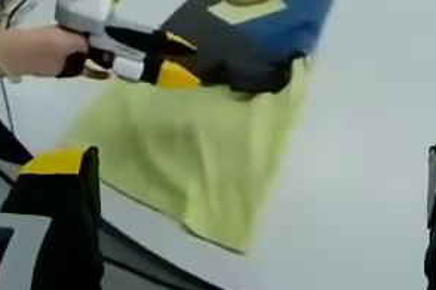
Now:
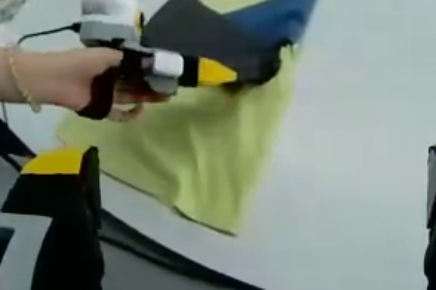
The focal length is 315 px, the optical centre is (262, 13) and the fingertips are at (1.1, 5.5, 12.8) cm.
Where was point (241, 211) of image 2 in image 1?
[251, 229]
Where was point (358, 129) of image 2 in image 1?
[371, 142]
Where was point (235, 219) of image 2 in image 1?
[245, 237]
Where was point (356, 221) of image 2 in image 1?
[367, 236]
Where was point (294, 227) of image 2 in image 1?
[305, 244]
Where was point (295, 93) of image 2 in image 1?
[307, 106]
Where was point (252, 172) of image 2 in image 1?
[262, 187]
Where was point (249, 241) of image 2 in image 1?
[259, 258]
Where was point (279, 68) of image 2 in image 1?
[290, 79]
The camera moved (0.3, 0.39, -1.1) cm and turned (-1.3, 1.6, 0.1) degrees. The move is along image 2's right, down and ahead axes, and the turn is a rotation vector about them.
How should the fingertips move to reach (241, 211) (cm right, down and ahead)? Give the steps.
Match in image 1: (251, 229)
Lens distortion: too large to triangulate
Depth ≈ 25.9 cm
Right of the camera ≈ -2.0 cm
Down from the camera ≈ 19.1 cm
Offset = (right, down, depth) − fingertips = (-2.0, 19.1, 25.9) − (1.1, 5.5, 12.8) = (-3.1, 13.6, 13.1) cm
Between the fingers? no
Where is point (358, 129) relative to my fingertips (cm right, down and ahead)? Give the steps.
Match in image 1: (371, 142)
Lens distortion: too large to triangulate
Depth ≈ 29.4 cm
Right of the camera ≈ 9.7 cm
Down from the camera ≈ 11.8 cm
Offset = (right, down, depth) − fingertips = (9.7, 11.8, 29.4) − (1.1, 5.5, 12.8) = (8.6, 6.3, 16.6) cm
Between the fingers? no
